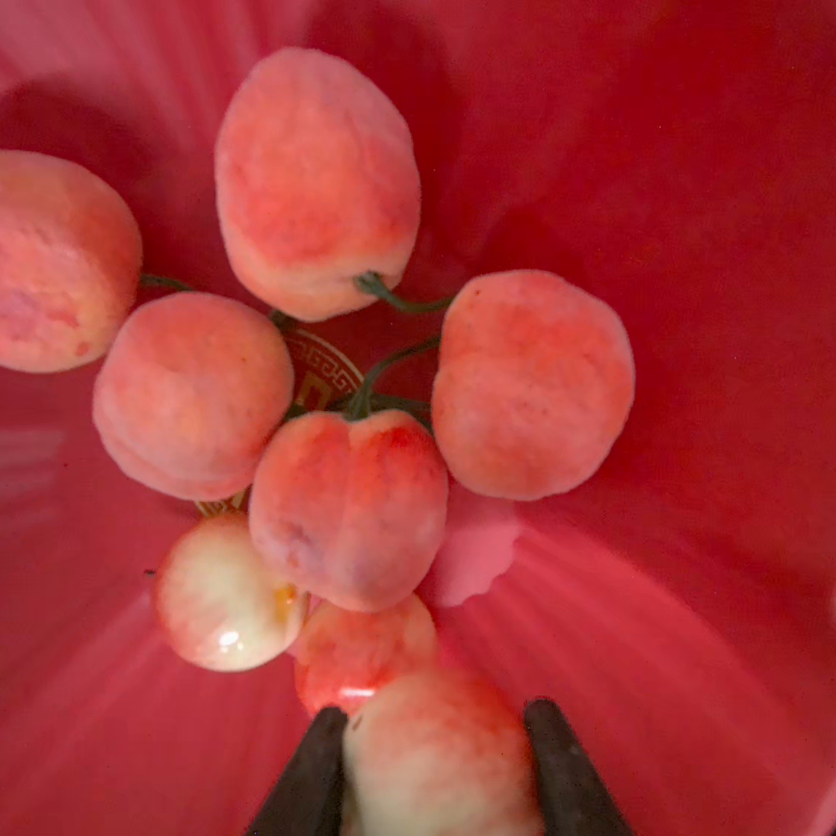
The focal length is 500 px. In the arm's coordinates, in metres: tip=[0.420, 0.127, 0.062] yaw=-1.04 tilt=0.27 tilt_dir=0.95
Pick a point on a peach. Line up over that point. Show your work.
Peach: pixel (435, 783)
Where the gripper would land: (440, 733)
Error right in the picture ≈ 0.002 m
Error up in the picture ≈ 0.012 m (as if seen from straight overhead; perspective puts the point's pixel below the landing spot)
Picture right, in the arm's axes = (cos(yaw), sin(yaw)) = (cos(-1.04), sin(-1.04)) = (0.506, -0.862)
Picture up, in the arm's axes = (-sin(yaw), cos(yaw)) = (0.862, 0.506)
Move = error right × picture right + error up × picture up = 0.002 × (0.506, -0.862) + 0.012 × (0.862, 0.506) = (0.011, 0.004) m
Target = tip + move = (0.420, 0.127) + (0.011, 0.004) = (0.431, 0.131) m
Distance to move = √(0.011² + 0.004²) = 0.012 m
Lined up before moving (within 0.02 m)? 0.012 < 0.02, so yes
